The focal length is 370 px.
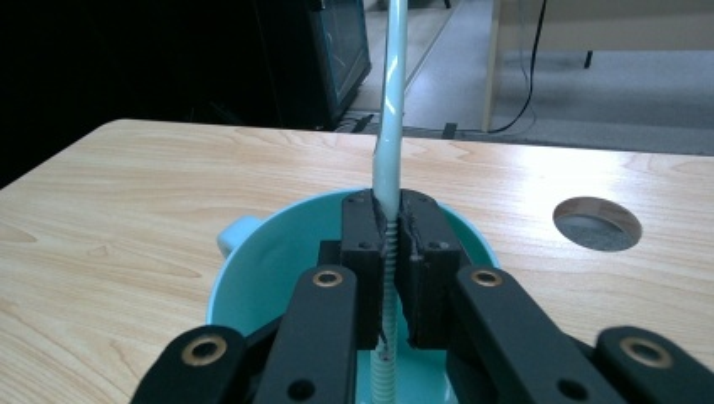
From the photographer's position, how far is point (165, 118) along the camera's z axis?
132.4cm

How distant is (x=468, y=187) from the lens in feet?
0.912

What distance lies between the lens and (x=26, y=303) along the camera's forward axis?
25.8cm

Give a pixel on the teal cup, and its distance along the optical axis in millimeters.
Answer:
(261, 260), 133 millimeters

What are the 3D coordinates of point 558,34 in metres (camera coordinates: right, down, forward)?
(0.634, -0.525, 1.141)

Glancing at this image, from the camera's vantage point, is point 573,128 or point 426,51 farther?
point 426,51

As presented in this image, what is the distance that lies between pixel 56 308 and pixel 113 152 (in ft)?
0.721

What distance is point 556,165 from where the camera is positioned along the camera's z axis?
0.282m

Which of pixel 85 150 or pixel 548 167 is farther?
pixel 85 150

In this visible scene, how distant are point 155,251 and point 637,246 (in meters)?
0.327

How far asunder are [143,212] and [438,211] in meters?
0.306

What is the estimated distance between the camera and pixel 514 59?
1.824 meters

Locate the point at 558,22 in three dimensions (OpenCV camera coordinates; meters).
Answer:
(0.623, -0.552, 1.120)

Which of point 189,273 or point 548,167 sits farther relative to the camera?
point 548,167

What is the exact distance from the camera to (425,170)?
301 millimetres

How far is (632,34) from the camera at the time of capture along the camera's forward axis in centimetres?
107.1

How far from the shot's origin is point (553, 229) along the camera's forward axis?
235 mm

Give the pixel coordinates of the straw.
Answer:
(388,127)

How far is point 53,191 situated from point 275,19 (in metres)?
1.055
